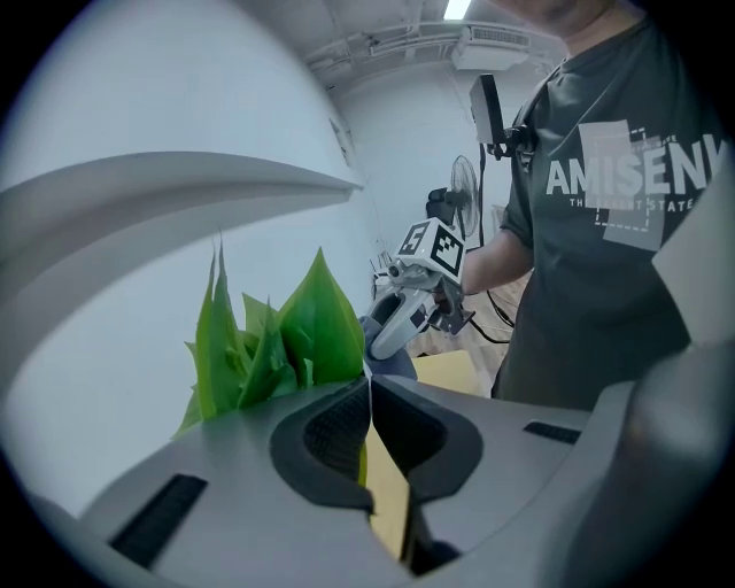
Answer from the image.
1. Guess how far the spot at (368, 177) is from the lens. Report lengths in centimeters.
228.2
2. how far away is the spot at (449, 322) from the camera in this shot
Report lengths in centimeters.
23.7
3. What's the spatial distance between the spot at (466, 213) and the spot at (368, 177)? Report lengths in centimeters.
153.9
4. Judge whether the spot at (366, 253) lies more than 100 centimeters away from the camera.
Yep
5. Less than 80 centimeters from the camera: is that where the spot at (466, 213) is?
Nope
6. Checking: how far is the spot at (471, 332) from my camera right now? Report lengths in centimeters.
134.6
